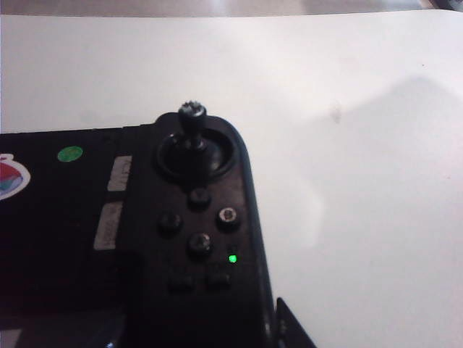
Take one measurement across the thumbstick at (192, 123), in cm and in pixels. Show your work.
Real size ≈ 1.6 cm
Edges: (192, 101), (192, 149)
Apparent size = 149 − 101 = 48 px
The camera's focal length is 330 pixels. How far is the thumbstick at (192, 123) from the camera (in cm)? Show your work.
Distance = focal length × real size ÷ apparent size = 330 × 1.6 ÷ 48 = 11.0 cm
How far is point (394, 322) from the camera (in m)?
0.129
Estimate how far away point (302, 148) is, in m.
0.181
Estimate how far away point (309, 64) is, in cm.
22.6
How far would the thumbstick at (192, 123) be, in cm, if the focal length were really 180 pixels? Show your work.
Distance = focal length × real size ÷ apparent size = 180 × 1.6 ÷ 48 = 6.0 cm
